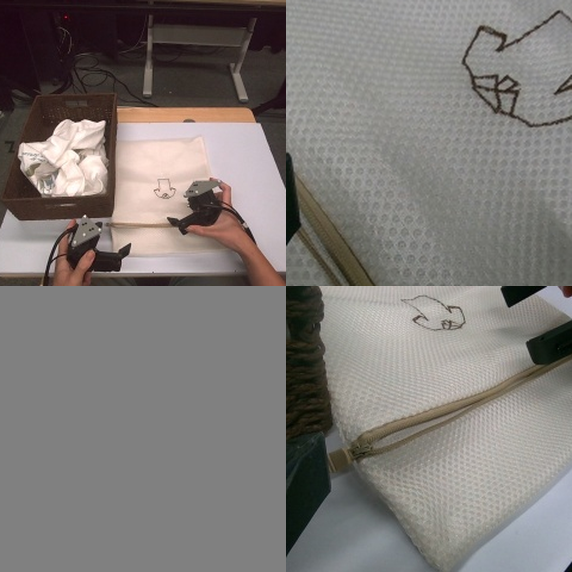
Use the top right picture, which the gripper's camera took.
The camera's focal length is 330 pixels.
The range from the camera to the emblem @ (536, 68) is 151 millimetres.
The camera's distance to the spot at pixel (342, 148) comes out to 130 millimetres.
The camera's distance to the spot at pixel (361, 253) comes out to 117 millimetres.
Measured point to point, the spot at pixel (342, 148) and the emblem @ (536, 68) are 95 millimetres apart.
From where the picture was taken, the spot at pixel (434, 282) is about 113 millimetres away.
